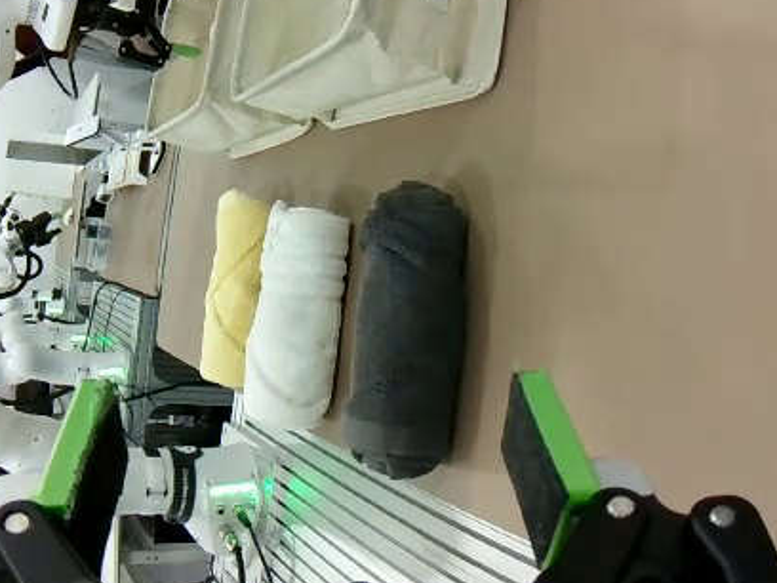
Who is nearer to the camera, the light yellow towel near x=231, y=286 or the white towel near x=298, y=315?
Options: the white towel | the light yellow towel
the white towel
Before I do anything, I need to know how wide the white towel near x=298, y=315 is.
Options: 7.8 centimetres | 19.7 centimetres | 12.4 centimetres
7.8 centimetres
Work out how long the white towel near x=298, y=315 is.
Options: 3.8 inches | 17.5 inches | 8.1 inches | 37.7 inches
8.1 inches
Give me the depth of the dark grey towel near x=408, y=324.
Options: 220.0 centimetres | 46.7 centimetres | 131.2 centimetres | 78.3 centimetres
46.7 centimetres
